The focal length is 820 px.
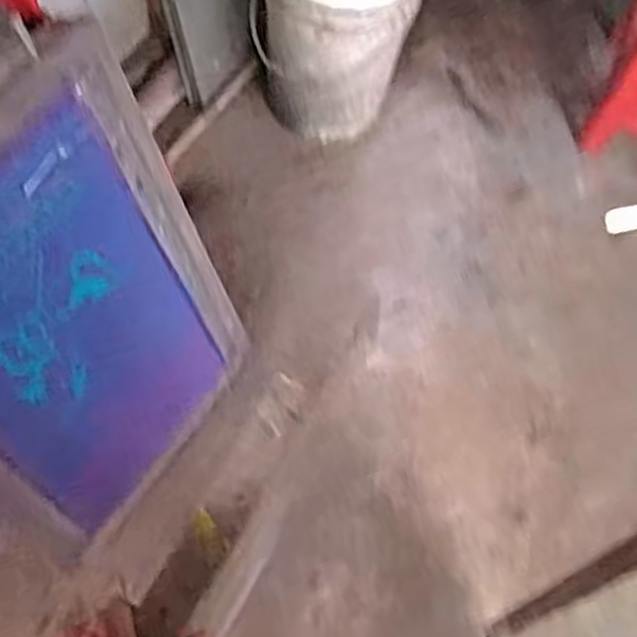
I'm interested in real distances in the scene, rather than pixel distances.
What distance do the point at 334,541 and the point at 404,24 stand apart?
92.7 centimetres

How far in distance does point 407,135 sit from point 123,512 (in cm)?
99.0

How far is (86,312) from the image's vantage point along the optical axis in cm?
111.1

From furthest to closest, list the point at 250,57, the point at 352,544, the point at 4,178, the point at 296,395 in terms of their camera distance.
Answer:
the point at 250,57, the point at 352,544, the point at 4,178, the point at 296,395

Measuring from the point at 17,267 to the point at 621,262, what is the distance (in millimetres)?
1203

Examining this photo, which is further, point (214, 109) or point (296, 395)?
point (214, 109)

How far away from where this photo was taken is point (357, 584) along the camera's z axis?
1.36m

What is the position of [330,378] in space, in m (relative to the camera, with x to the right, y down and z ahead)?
(0.018, 0.111, 1.511)

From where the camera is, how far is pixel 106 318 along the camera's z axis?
1.15m

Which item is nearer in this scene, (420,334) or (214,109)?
(420,334)

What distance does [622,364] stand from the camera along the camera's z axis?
162.0cm

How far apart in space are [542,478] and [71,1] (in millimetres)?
1205

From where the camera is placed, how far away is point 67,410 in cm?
114.4

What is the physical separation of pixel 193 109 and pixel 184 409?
2.426ft

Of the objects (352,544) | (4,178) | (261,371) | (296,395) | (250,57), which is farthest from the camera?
(250,57)

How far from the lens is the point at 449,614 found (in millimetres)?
1370

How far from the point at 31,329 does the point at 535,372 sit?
948 millimetres

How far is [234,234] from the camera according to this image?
5.253 feet

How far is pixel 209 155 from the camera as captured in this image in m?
1.78

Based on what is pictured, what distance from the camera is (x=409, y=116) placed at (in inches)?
71.28

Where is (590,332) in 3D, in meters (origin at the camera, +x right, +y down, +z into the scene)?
(0.523, 0.027, 1.637)

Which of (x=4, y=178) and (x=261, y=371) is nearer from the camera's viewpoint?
(x=4, y=178)

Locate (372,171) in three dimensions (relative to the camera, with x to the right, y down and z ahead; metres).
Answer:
(0.110, -0.310, 1.742)
